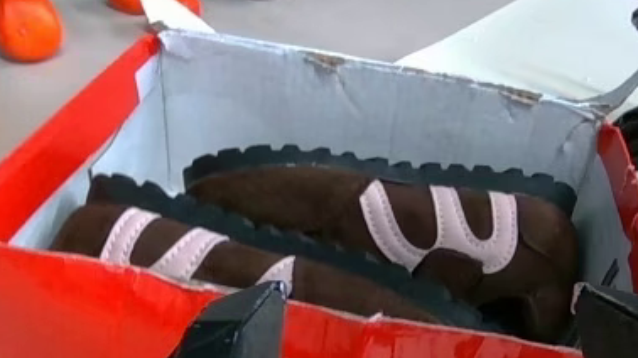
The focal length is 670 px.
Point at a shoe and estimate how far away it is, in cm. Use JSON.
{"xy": [115, 233], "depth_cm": 20.0}
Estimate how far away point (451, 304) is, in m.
0.211
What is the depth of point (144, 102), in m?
0.256
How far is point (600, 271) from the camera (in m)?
0.228
